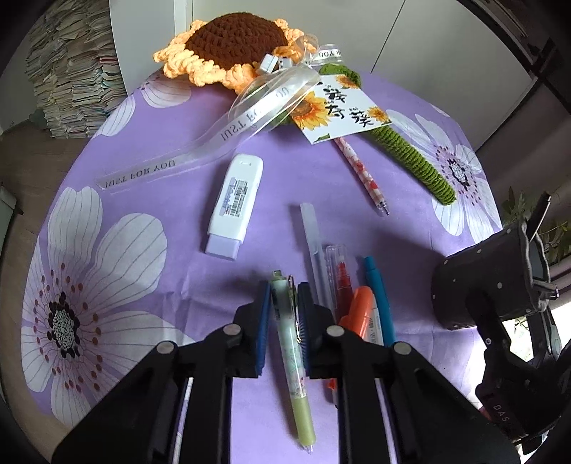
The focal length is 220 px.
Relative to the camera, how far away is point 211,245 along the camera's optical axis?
0.430 feet

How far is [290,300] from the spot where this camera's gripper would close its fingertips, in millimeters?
12

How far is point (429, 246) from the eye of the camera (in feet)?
0.573

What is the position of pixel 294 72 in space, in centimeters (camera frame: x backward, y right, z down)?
(-15.2, 0.7, -13.8)

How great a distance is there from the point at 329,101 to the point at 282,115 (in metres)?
0.059

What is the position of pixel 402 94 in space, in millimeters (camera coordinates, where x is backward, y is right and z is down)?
(-306, 216, -259)

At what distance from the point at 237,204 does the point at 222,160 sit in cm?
5.6

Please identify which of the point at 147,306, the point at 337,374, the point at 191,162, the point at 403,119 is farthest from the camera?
the point at 403,119

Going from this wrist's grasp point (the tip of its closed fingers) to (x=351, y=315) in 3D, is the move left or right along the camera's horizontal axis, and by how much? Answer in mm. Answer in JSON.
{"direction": "right", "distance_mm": 39}

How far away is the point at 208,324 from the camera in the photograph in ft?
0.393

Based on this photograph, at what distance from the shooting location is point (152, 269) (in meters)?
0.125

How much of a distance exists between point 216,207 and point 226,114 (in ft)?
0.246

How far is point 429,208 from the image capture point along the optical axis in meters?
0.194

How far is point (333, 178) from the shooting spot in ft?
0.597

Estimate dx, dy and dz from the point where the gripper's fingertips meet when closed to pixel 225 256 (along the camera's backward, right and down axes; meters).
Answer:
(-0.002, -0.038, -0.020)

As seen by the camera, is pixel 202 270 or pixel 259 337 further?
pixel 202 270

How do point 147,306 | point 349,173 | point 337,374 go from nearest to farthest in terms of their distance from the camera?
point 337,374
point 147,306
point 349,173

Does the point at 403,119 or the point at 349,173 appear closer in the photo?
the point at 349,173

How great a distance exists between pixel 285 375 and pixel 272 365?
11 millimetres

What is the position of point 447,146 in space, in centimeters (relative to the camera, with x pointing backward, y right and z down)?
(-26.3, 25.9, -14.0)

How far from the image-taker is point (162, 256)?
5.09 inches

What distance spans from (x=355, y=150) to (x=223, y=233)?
155 millimetres

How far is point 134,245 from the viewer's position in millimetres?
128

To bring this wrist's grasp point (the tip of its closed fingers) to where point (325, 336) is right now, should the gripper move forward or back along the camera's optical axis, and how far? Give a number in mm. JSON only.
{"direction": "back", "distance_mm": 56}

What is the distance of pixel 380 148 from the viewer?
0.214 metres

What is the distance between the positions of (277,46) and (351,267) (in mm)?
258

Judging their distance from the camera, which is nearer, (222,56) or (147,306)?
(147,306)
